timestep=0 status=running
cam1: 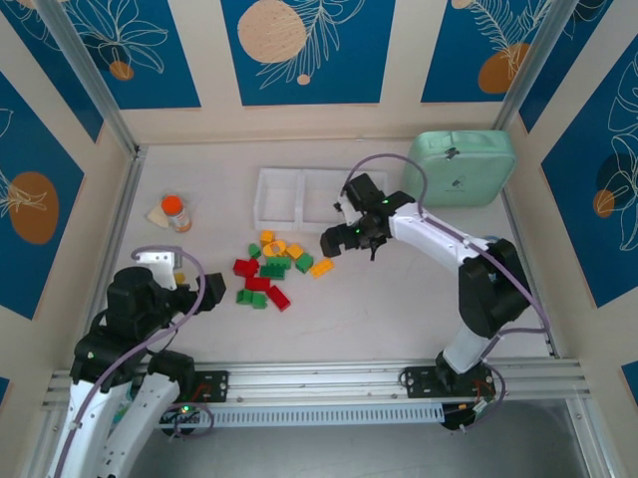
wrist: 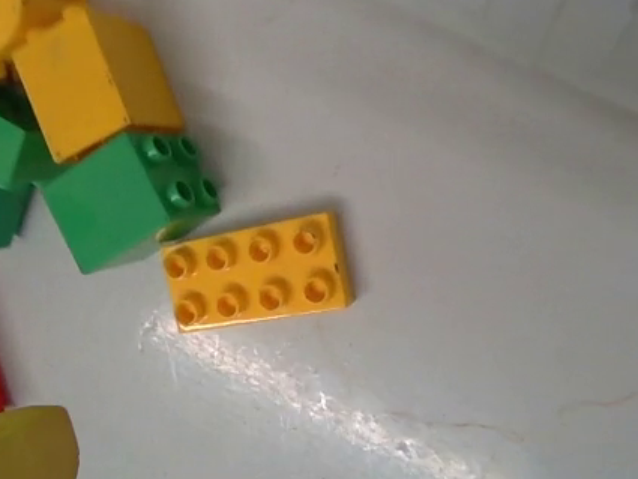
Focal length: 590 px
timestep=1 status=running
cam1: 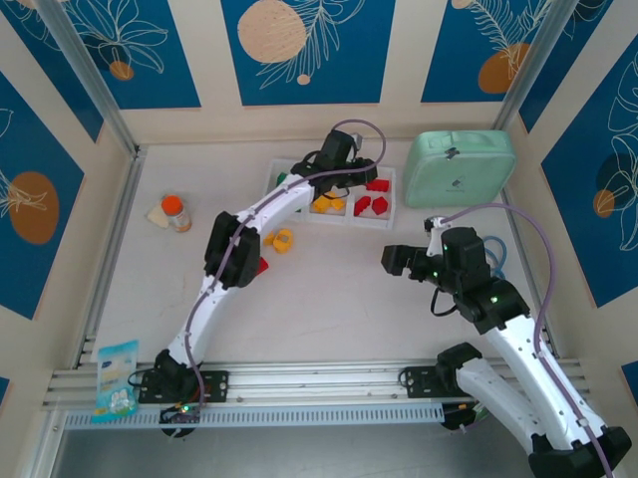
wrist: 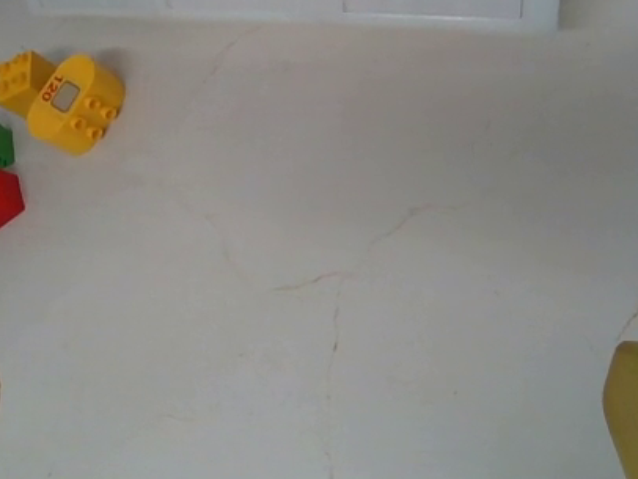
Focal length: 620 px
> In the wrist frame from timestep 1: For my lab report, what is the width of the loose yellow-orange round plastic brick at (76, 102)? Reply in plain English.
50 millimeters wide.
